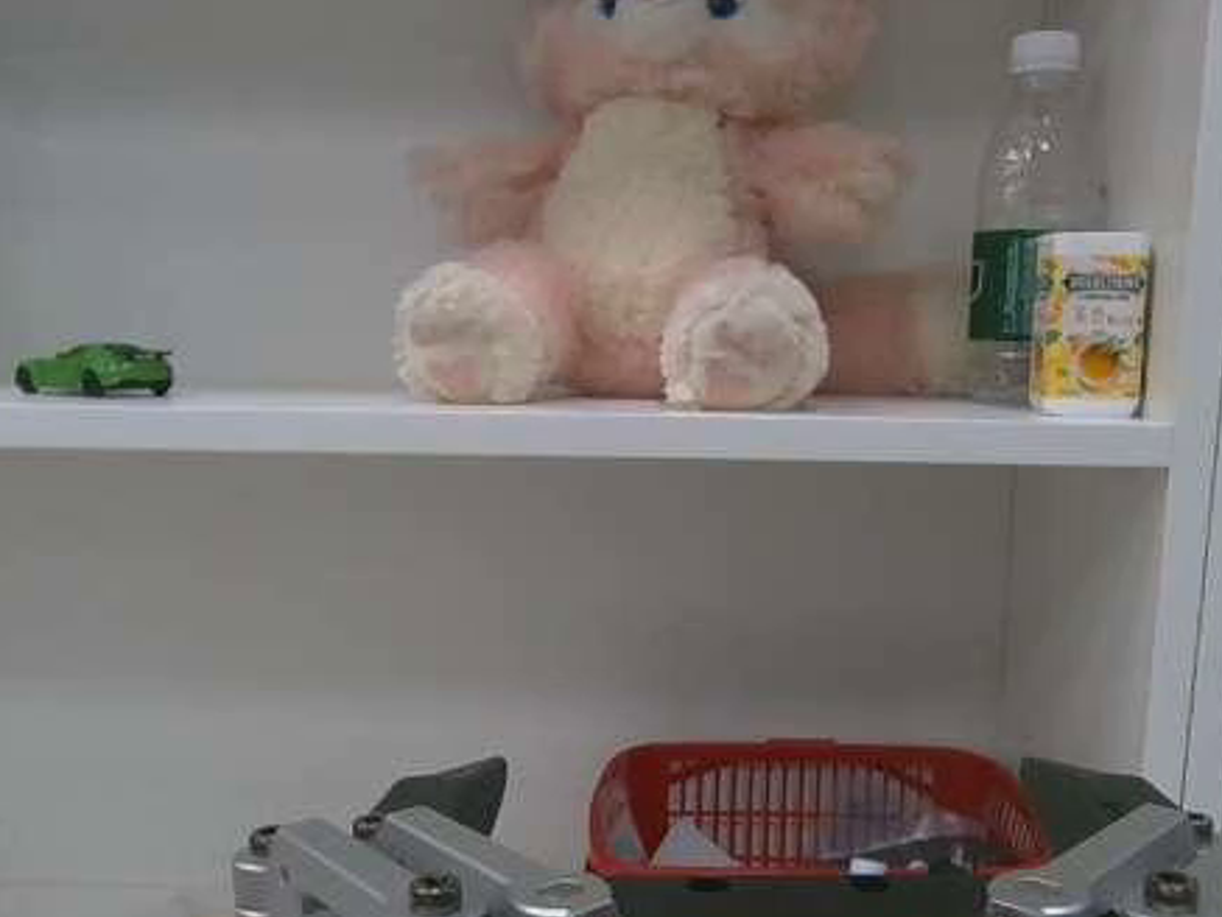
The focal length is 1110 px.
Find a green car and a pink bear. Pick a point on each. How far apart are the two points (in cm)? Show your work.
Green car: pixel (96, 370), depth ≈ 50.6 cm
Pink bear: pixel (638, 149), depth ≈ 55.1 cm
Offset in the image plane ≈ 27.3 cm
Depth offset = 55.1 - 50.6 = 4.5 cm
Straight-line distance = sqrt(offset in the image plane^2 + depth offset^2) = sqrt(27.3^2 + 4.5^2) = 27.7 cm
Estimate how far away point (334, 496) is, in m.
0.709
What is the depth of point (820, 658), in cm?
72.6
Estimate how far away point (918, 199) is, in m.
0.671
